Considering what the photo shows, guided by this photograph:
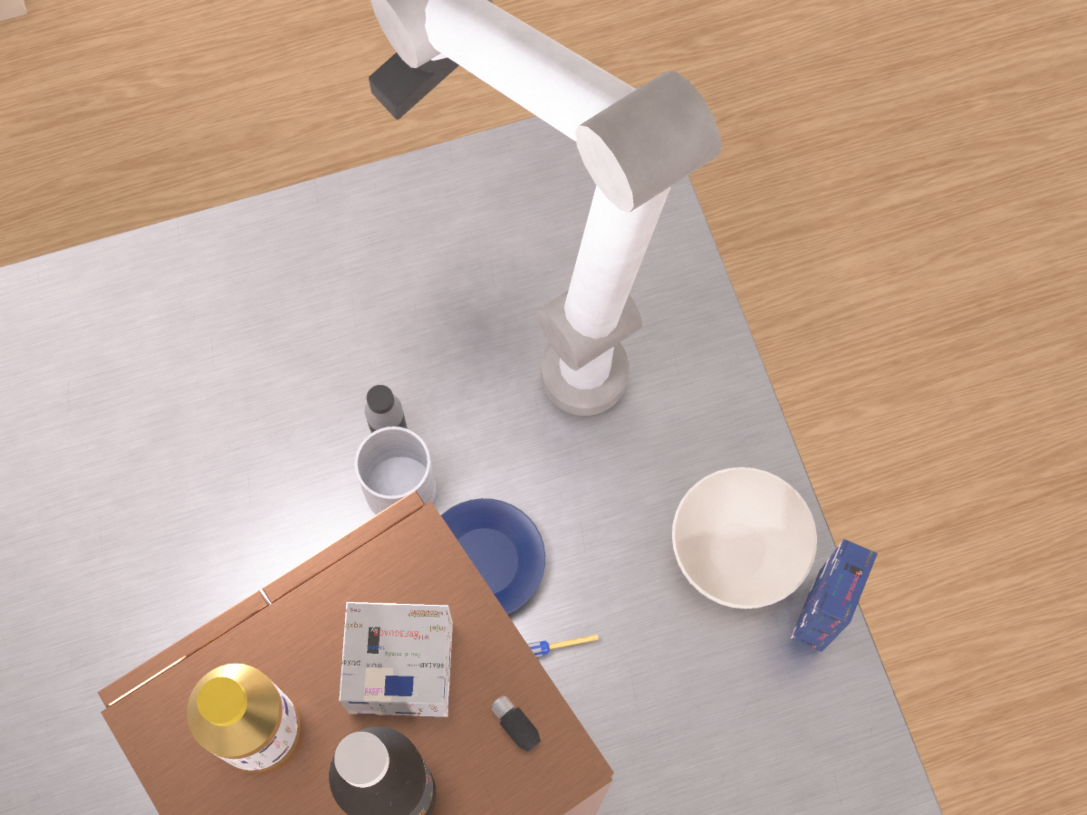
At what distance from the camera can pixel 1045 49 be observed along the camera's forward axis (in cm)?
306.3

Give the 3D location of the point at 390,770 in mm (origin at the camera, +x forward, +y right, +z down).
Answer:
(915, -91, 217)

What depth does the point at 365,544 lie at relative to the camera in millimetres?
1163

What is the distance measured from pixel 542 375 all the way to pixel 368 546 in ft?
2.261

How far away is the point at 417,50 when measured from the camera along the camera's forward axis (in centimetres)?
139.4

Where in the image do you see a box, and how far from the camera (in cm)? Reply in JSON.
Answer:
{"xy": [834, 595], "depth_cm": 159.6}

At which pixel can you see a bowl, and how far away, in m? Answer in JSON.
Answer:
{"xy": [744, 538], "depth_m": 1.783}

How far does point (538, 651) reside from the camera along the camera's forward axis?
1726 mm

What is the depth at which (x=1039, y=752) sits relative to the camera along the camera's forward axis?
2.606m

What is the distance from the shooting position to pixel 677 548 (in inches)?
68.15

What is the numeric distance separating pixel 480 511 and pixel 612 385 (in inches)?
8.50

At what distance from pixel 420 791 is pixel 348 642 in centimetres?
14.1

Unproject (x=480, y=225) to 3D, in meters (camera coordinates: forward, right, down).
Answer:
(1.919, -0.079, -0.228)

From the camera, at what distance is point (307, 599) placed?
114.8 cm

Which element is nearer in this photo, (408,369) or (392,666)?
(392,666)

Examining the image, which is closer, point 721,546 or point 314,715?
point 314,715

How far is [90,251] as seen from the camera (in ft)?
6.246

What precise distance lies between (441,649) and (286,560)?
739mm

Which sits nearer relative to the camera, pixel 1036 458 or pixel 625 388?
pixel 625 388
